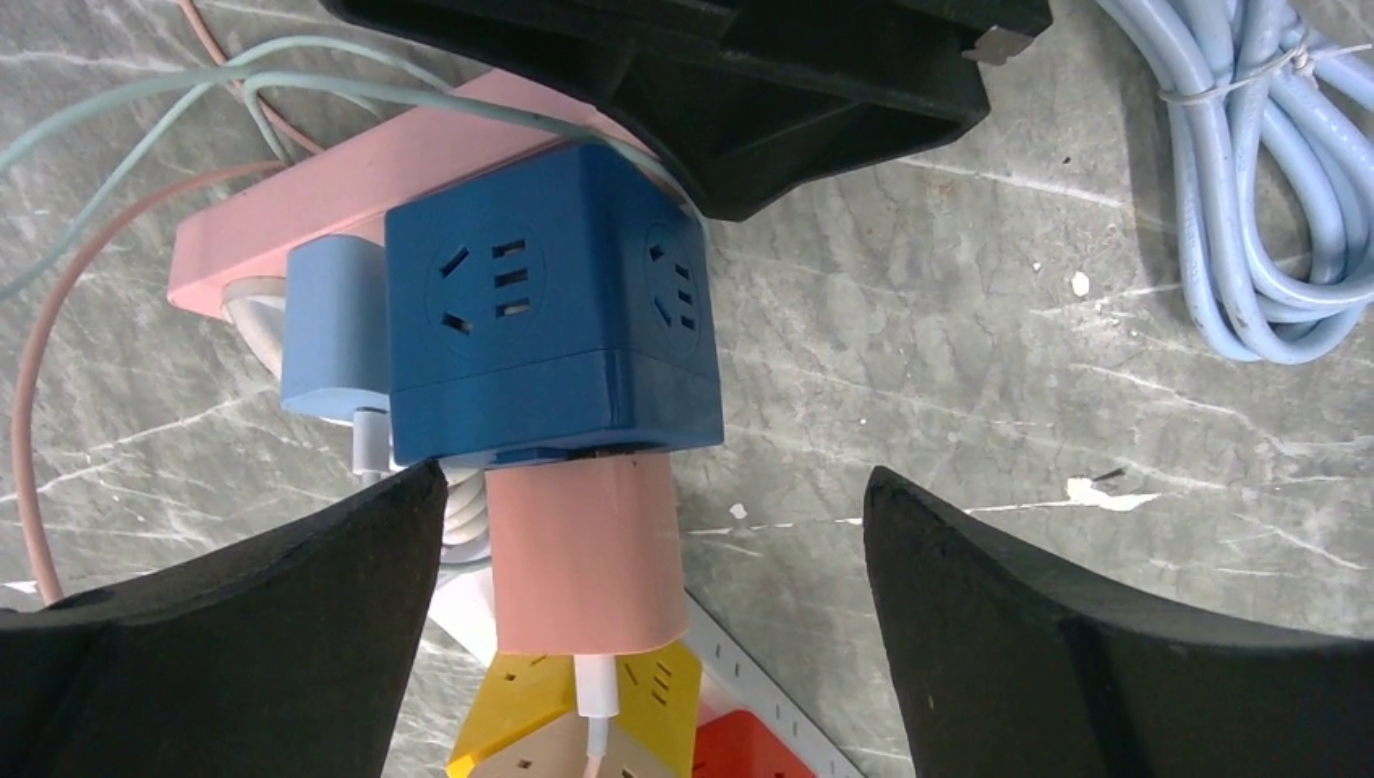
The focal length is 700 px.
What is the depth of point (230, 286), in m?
0.20
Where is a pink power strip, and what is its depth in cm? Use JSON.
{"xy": [331, 195], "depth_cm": 17.5}
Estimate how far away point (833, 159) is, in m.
0.14
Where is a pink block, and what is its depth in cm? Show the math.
Position in the image: (584, 511)
Opposite edges: (492, 566), (680, 550)
Size in the image = sqrt((680 - 492)^2 + (566 - 550)^2) = 189 px
True size: about 4.3 cm
Distance = focal length * true size / size in the image = 700 * 4.3 / 189 = 15.9 cm
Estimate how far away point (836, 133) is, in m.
0.14
